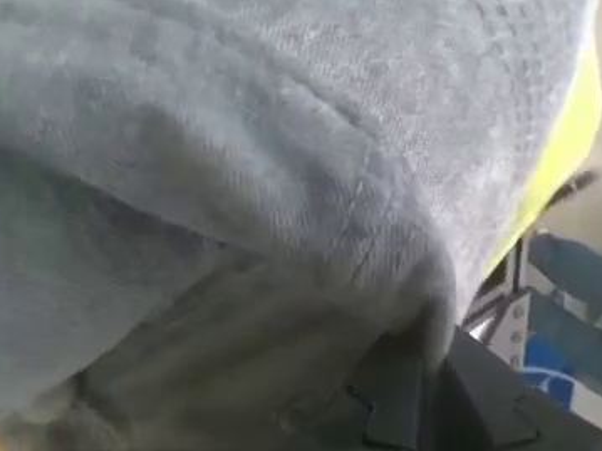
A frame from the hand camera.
How far is the surface at x=19, y=347 located from the grey hat located at x=176, y=145? Use a full sentence.
In the real scene, the surface at x=19, y=347 and the grey hat located at x=176, y=145 are separated by 0.045 m, point to point.
Depth of the surface at x=352, y=141 from the viewer? Use a full sentence.
The surface at x=352, y=141 appears at a camera distance of 0.087 m.
How far away does the grey hat located at x=176, y=145 sit from the point where this was shot? Use a full sentence.
From the lens, the grey hat located at x=176, y=145 is about 0.083 m away.
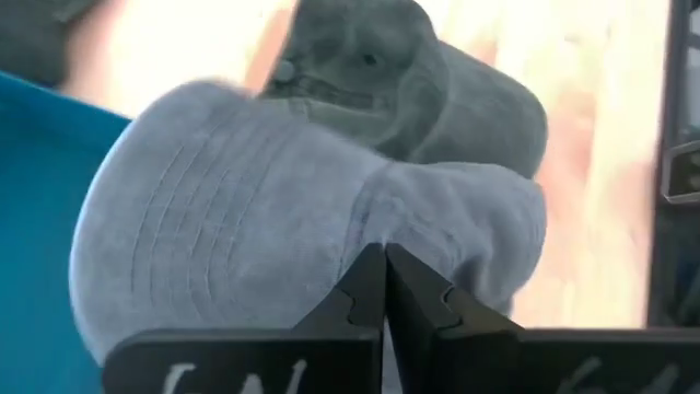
How far is the crown located at x=366, y=236 located from the surface at x=359, y=311? Use a full sentence.
In the real scene, the crown located at x=366, y=236 and the surface at x=359, y=311 are separated by 0.051 m, point to point.
Depth of the crown located at x=366, y=236 from the viewer? Use a full sentence.
The crown located at x=366, y=236 appears at a camera distance of 0.115 m.
How far away does the surface at x=454, y=315 sit from the point where this was shot? Use a full sentence.
From the lens, the surface at x=454, y=315 is about 0.063 m away.
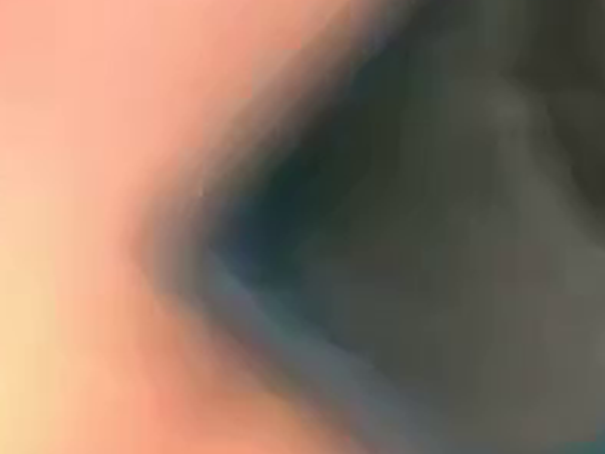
How far is the surface at x=468, y=231 located from the surface at x=66, y=115? Use a full sentence.
In the real scene, the surface at x=468, y=231 and the surface at x=66, y=115 are separated by 0.111 m, point to point.
Depth of the surface at x=195, y=323 from the viewer? Use a full sentence.
The surface at x=195, y=323 appears at a camera distance of 0.291 m.
How far away does the surface at x=591, y=234 sit from the point where this was shot? Use a full sentence.
From the lens, the surface at x=591, y=234 is about 0.263 m away.
